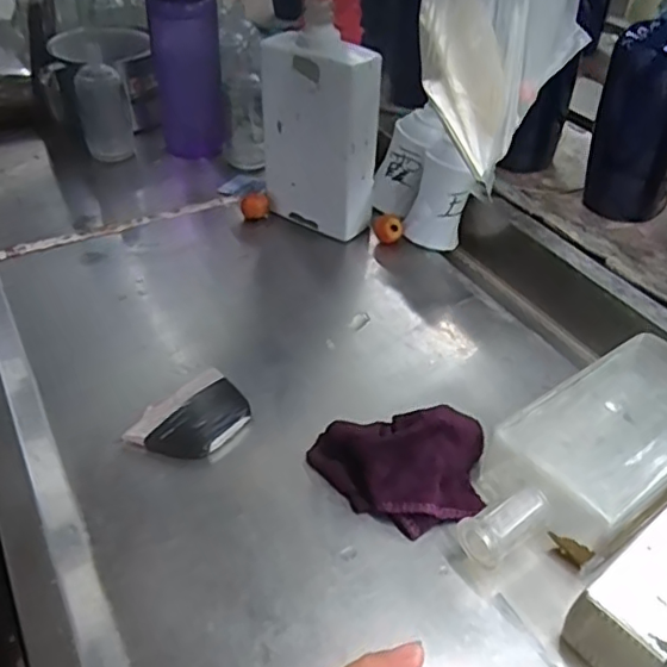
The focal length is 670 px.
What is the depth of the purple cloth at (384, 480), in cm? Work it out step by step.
Edges: (305, 456), (481, 456)
Physical span ≈ 11.1 cm
Span in the image = 481 - 305 = 176 px
Distance from the camera = focal length * physical span / span in the image = 670 * 11.1 / 176 = 42.3 cm
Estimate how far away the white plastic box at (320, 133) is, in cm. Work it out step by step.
Edges: (331, 26), (331, 237)
Physical span ≈ 20.0 cm
Span in the image = 237 - 26 = 211 px
Distance from the camera = focal length * physical span / span in the image = 670 * 20.0 / 211 = 63.5 cm
